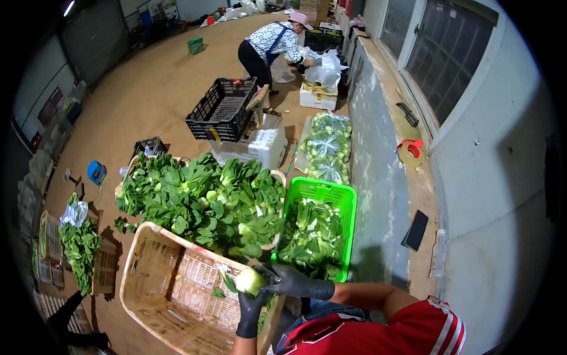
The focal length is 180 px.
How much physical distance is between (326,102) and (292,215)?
1.443m

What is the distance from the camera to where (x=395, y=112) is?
2.946ft

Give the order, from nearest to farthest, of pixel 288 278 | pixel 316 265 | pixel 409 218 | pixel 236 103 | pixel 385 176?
1. pixel 288 278
2. pixel 409 218
3. pixel 385 176
4. pixel 316 265
5. pixel 236 103

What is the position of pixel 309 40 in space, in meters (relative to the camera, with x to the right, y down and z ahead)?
(0.564, -2.716, 2.831)

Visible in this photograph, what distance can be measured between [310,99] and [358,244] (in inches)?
66.77

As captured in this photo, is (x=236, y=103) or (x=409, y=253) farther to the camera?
(x=236, y=103)

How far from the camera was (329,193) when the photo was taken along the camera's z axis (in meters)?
1.338

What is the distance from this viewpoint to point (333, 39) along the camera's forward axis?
2.957 m

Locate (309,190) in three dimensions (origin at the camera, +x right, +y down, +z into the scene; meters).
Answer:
(0.214, 0.098, 1.367)

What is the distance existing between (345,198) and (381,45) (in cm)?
173.8

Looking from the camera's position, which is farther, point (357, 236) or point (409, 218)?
point (357, 236)

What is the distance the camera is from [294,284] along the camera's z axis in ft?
1.147

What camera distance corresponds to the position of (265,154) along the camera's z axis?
144.2 centimetres

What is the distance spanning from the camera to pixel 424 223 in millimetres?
566

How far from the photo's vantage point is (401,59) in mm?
1044

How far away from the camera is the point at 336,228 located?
4.061 ft

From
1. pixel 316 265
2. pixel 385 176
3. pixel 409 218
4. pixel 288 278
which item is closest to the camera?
pixel 288 278

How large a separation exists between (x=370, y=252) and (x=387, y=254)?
0.193 meters

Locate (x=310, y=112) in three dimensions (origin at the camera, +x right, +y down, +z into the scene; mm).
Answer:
(356, -781, 2086)

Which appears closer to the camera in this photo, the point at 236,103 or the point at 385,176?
the point at 385,176

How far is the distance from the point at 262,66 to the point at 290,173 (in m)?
1.189

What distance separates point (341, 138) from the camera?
63.65 inches

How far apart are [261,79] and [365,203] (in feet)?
5.116
